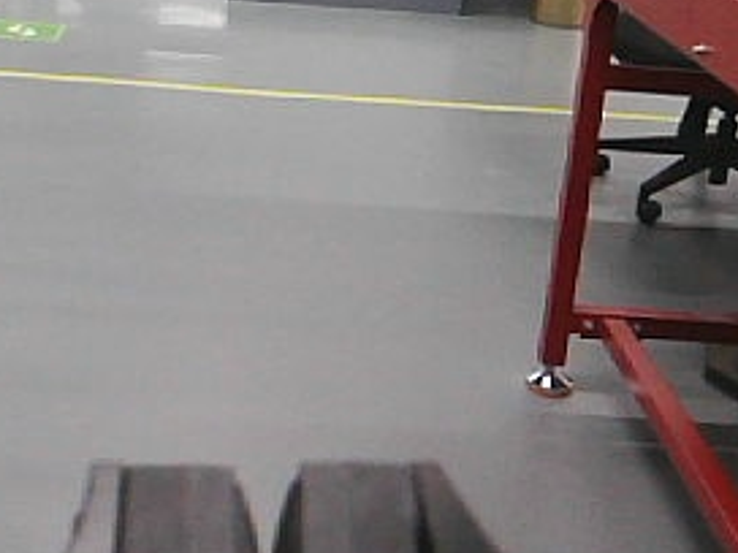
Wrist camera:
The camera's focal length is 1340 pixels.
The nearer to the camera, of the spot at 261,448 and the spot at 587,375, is the spot at 261,448.
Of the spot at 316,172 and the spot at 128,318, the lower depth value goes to the spot at 128,318.
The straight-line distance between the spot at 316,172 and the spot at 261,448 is 1.35 m.
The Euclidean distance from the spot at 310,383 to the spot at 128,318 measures 0.38 m.
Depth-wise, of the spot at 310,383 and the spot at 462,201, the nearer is the spot at 310,383.
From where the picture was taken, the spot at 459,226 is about 3.00 m away.
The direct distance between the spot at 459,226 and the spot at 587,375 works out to 0.72 m.
